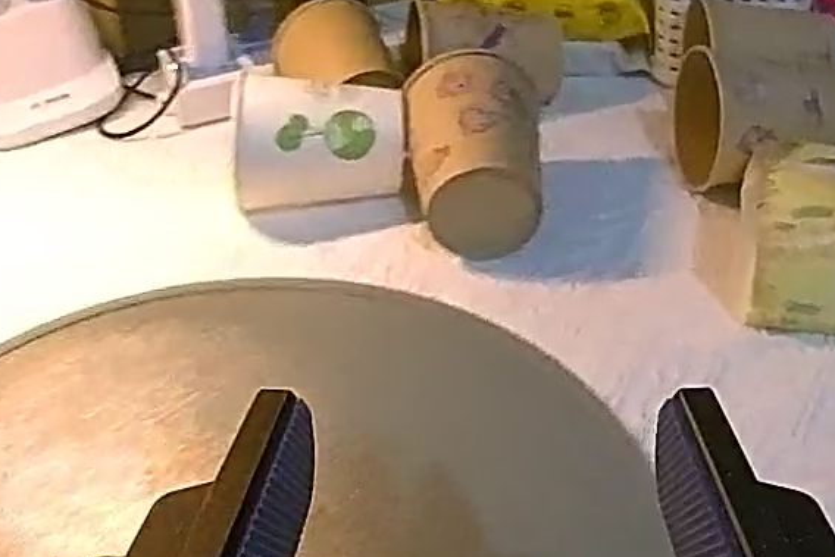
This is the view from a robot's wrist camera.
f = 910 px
(1) Tell me which of the desk lamp located at (41,69) and the brown paper cup located at (475,162) is more distant from the lens.
Solution: the desk lamp
(2) How much jaw opening does the brown paper cup located at (475,162) require? Use millimeters.
Solution: 59 mm
(3) how long is the brown paper cup located at (475,162) actually, not in the image
Use millimeters.
Solution: 103 mm
